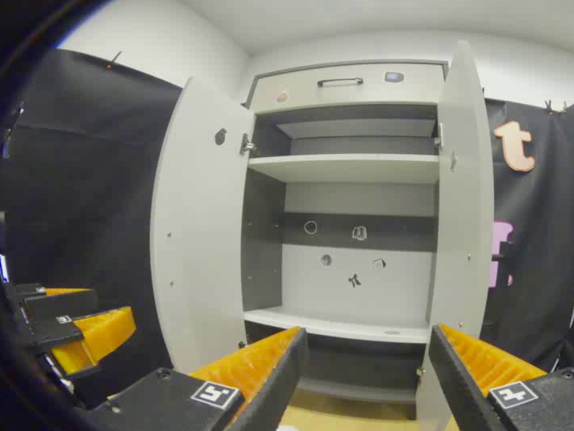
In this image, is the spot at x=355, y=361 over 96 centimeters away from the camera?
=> no
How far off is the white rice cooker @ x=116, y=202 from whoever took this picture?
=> not in view
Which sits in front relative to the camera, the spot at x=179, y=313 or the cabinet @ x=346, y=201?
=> the spot at x=179, y=313
